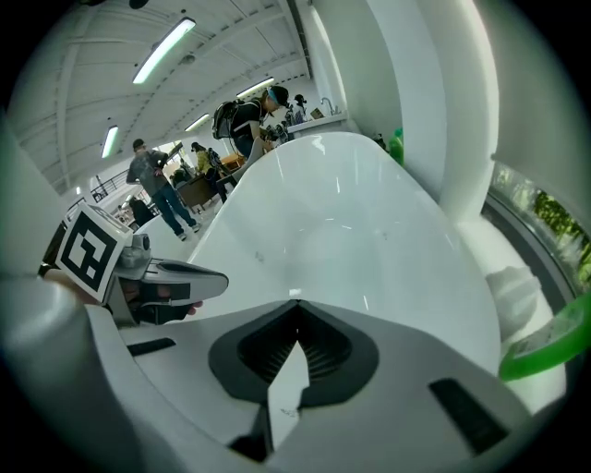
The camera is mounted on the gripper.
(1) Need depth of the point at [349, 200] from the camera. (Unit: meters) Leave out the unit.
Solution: 0.773
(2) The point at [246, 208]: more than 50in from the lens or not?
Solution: No
